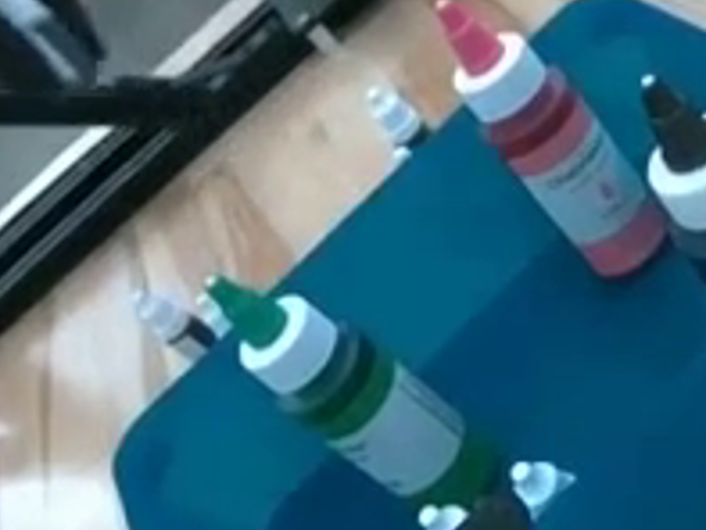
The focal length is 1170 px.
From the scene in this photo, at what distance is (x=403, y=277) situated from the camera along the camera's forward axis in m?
0.458

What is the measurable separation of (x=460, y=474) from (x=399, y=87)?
0.300 meters

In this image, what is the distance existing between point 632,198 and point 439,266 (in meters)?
0.087

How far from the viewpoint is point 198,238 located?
0.677m

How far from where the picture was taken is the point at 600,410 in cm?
38.9

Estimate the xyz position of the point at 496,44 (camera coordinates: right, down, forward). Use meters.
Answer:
(0.047, -0.071, 0.379)

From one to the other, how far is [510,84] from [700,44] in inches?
2.53

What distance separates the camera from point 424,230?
0.455 m

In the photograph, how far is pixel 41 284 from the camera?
0.773m

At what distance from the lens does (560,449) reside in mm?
389

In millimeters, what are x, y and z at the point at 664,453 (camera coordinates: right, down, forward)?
(82, 49, 294)

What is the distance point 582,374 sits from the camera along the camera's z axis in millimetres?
405

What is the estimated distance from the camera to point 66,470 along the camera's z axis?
2.001 feet

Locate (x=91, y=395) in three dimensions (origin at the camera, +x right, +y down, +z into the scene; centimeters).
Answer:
(-13.6, 7.0, 64.4)

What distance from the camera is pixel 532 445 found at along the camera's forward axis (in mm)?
399

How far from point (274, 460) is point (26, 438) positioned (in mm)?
244
